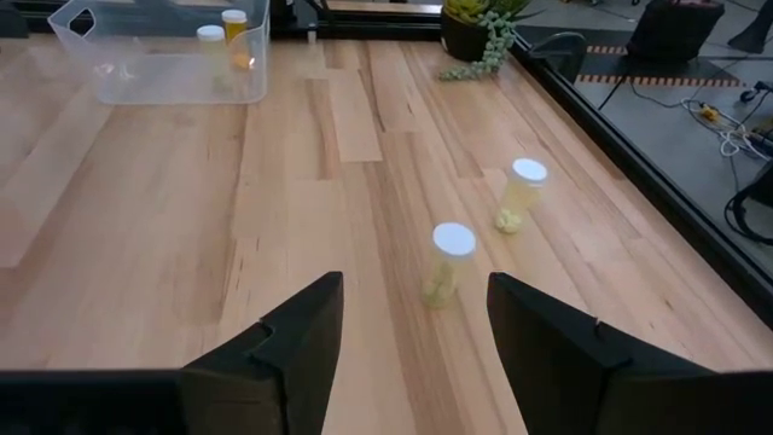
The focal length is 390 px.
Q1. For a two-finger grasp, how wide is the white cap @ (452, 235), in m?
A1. 0.025 m

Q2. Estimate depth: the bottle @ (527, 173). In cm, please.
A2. 29.3 cm

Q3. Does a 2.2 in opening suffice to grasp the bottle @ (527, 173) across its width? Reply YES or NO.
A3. YES

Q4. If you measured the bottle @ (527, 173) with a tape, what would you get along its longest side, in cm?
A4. 6.5 cm

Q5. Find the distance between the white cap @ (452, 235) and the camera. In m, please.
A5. 0.240 m

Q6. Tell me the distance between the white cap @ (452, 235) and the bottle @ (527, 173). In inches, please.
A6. 3.8 in

